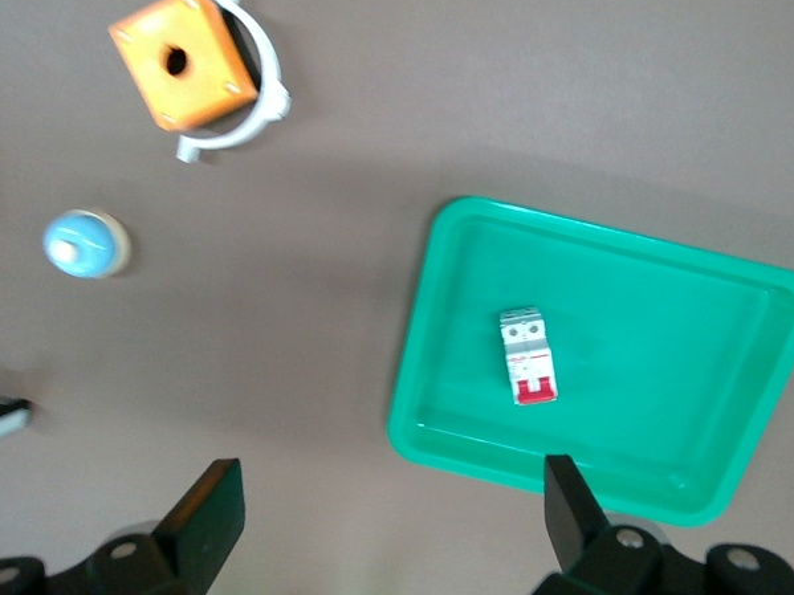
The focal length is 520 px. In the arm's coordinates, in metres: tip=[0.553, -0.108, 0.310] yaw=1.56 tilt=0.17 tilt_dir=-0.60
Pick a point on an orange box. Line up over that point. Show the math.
Orange box: pixel (178, 51)
Where the gripper would land: (443, 262)
Gap right in the image ~ -0.201 m
Gap up in the image ~ 0.171 m
Image right, in the arm's axes = (cos(yaw), sin(yaw)) = (cos(1.56), sin(1.56)) = (0.011, 1.000)
Image up, in the arm's axes = (-sin(yaw), cos(yaw)) = (-1.000, 0.011)
Move = gap right * image right + gap up * image up = -0.201 * (0.011, 1.000) + 0.171 * (-1.000, 0.011) = (-0.173, -0.199) m
Goal = tip + move = (0.553, -0.108) + (-0.173, -0.199) = (0.380, -0.307) m
Distance to move = sqrt((-0.173)**2 + (-0.199)**2) = 0.264 m
Lined up already (within 0.02 m)? 0.264 >= 0.02, so no
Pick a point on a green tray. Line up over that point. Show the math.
Green tray: pixel (676, 339)
Where the gripper would land: (443, 262)
Gap right in the image ~ 0.213 m
Gap up in the image ~ -0.079 m
Image right, in the arm's axes = (cos(yaw), sin(yaw)) = (cos(1.56), sin(1.56)) = (0.011, 1.000)
Image up, in the arm's axes = (-sin(yaw), cos(yaw)) = (-1.000, 0.011)
Move = gap right * image right + gap up * image up = 0.213 * (0.011, 1.000) + (-0.079) * (-1.000, 0.011) = (0.081, 0.212) m
Goal = tip + move = (0.553, -0.108) + (0.081, 0.212) = (0.634, 0.104) m
Distance to move = sqrt(0.081**2 + 0.212**2) = 0.227 m
Lined up already (within 0.02 m)? 0.227 >= 0.02, so no
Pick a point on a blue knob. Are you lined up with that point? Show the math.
Blue knob: pixel (86, 243)
Where the gripper would land: (443, 262)
Gap right in the image ~ -0.322 m
Gap up in the image ~ 0.018 m
Image right, in the arm's axes = (cos(yaw), sin(yaw)) = (cos(1.56), sin(1.56)) = (0.011, 1.000)
Image up, in the arm's axes = (-sin(yaw), cos(yaw)) = (-1.000, 0.011)
Move = gap right * image right + gap up * image up = -0.322 * (0.011, 1.000) + 0.018 * (-1.000, 0.011) = (-0.022, -0.322) m
Goal = tip + move = (0.553, -0.108) + (-0.022, -0.322) = (0.531, -0.430) m
Distance to move = sqrt((-0.022)**2 + (-0.322)**2) = 0.323 m
Lined up (within 0.02 m)? 0.323 >= 0.02, so no
